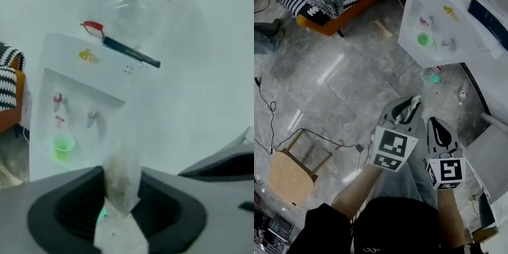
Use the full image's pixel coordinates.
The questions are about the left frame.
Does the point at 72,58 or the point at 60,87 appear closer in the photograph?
the point at 72,58

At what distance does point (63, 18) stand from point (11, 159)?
0.923 metres

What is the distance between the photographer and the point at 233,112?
24.47 inches

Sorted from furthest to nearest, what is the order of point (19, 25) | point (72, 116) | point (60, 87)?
1. point (19, 25)
2. point (72, 116)
3. point (60, 87)

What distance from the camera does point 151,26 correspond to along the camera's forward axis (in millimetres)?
333

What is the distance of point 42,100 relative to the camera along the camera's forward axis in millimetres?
357

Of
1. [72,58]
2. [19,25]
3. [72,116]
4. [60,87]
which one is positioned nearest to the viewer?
[72,58]

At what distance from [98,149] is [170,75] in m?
0.449

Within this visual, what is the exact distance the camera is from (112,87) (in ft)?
1.017

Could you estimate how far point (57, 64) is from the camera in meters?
0.288

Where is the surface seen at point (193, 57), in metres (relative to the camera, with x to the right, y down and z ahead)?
(0.309, -0.306, 0.518)

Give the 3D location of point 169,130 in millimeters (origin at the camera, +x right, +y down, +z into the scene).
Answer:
(227, 24, 704)

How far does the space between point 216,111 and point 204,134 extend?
5.54 inches

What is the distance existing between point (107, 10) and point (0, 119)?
82.7 cm

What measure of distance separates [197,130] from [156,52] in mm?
467

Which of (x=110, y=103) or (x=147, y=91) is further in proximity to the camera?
(x=147, y=91)

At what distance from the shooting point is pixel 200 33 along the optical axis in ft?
1.514

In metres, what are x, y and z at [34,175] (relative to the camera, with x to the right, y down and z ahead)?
(-0.435, 0.251, 0.551)

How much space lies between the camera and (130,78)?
29.6 centimetres

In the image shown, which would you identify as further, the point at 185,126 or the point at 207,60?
the point at 185,126

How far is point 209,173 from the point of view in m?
0.121

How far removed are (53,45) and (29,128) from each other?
0.797 m

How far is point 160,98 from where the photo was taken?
0.626m
